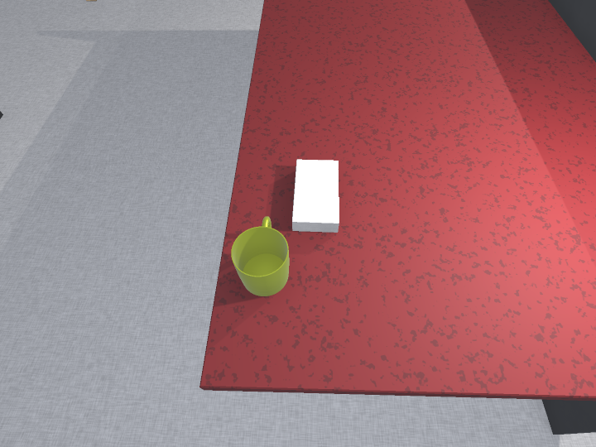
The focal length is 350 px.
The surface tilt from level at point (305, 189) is 0 deg.
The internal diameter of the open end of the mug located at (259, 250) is 78mm.
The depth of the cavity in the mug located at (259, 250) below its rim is 77mm.
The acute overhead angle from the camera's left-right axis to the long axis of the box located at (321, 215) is 87 deg.
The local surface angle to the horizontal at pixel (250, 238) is 89 deg.
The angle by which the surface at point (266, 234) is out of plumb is 1 deg.
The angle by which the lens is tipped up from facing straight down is 33 deg.
